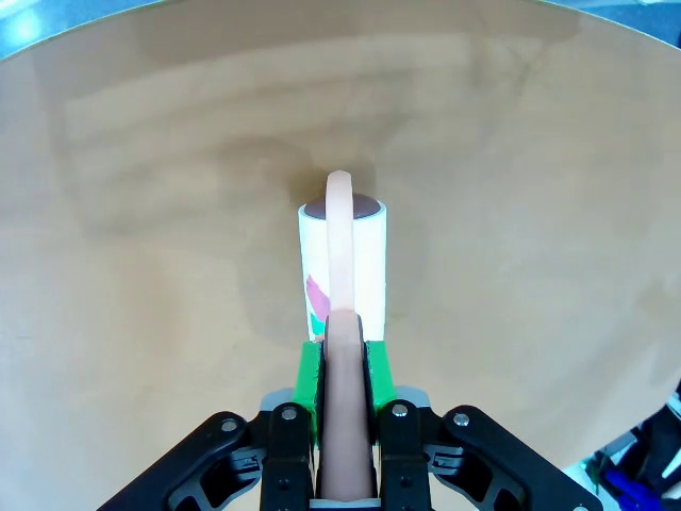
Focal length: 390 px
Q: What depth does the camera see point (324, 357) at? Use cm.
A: The depth is 14.0 centimeters.
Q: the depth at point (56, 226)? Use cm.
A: Maybe 19.0 centimeters.
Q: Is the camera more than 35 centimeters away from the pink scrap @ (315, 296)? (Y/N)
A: N
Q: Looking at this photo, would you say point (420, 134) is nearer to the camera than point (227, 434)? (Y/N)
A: N
